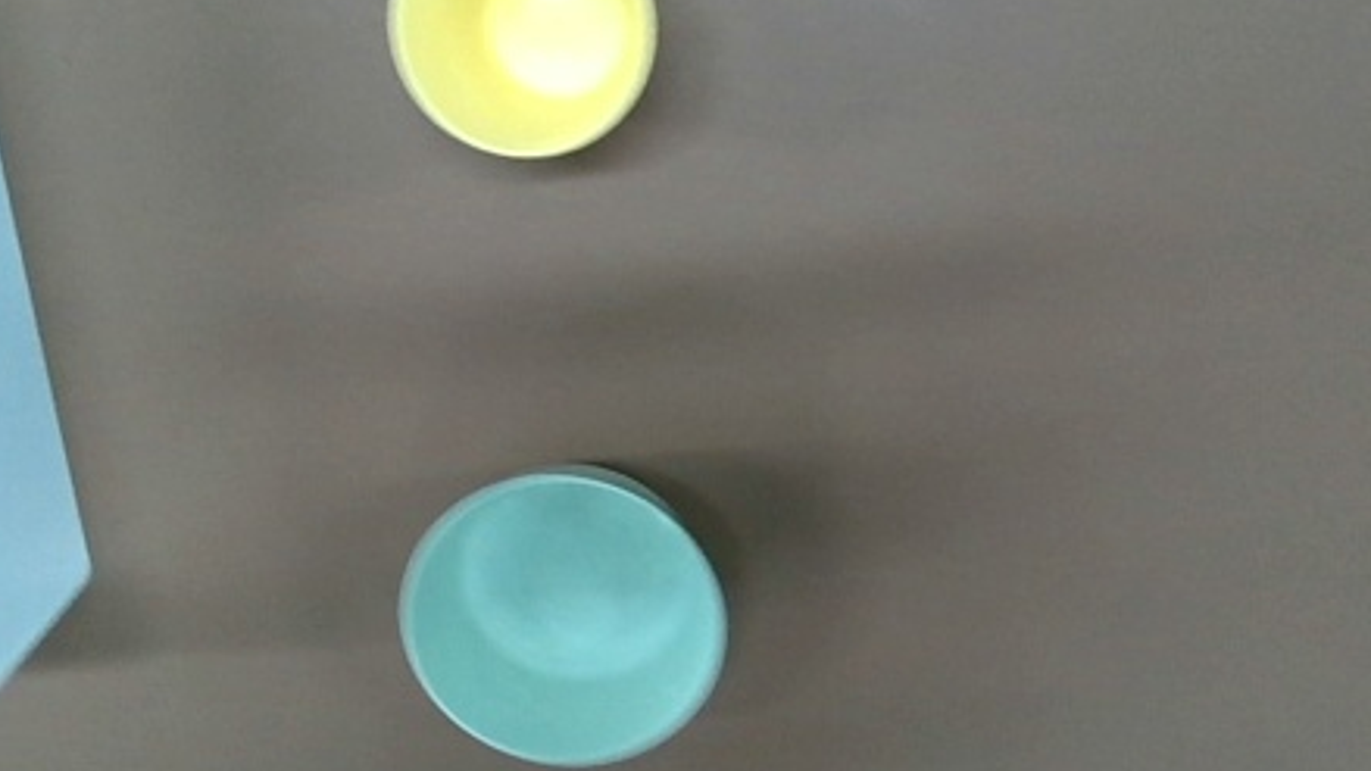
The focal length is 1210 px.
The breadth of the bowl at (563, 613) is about 11 cm.
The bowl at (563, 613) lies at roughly 48 cm from the camera.
